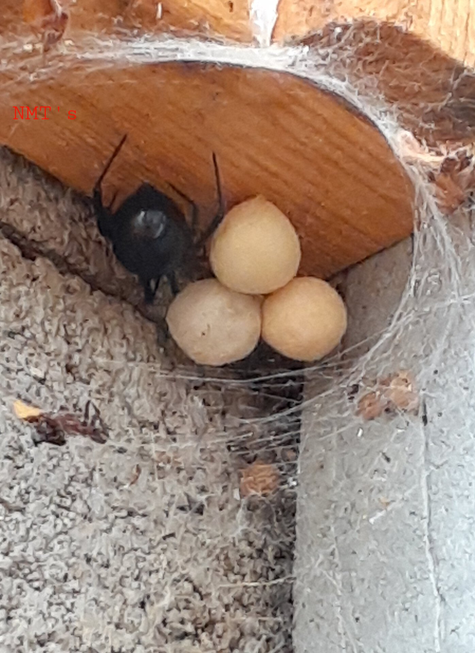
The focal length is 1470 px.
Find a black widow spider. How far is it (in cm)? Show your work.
Location: (151, 231)
Edges: (98, 180), (188, 265)
Span in the image = √((188 - 98)² + (265 - 180)²) = 124 px
Real span ≈ 1.4 cm
Distance from the camera = focal length × real span / span in the image = 1470 × 1.4 / 124 = 16.6 cm
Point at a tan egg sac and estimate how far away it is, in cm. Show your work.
Location: (255, 249)
Edges: (249, 293), (262, 196)
Span in the image = √((262 - 249)² + (293 - 196)²) = 98 px
Real span ≈ 1.1 cm
Distance from the camera = focal length × real span / span in the image = 1470 × 1.1 / 98 = 16.5 cm
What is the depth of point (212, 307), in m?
0.164
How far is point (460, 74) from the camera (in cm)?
14.7
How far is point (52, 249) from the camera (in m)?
0.163
